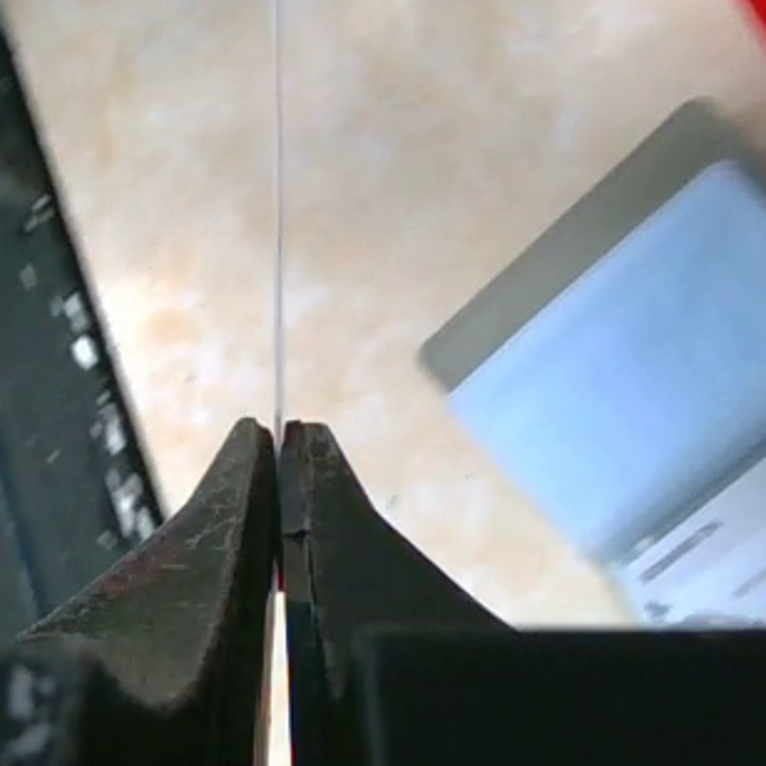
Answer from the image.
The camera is 29.4 centimetres above the tabletop.
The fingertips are 16.9 centimetres off the tabletop.
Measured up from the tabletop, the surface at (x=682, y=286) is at 2.7 centimetres.
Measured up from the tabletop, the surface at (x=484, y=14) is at 0.0 centimetres.
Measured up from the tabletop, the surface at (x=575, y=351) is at 2.7 centimetres.
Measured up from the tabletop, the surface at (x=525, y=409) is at 2.6 centimetres.
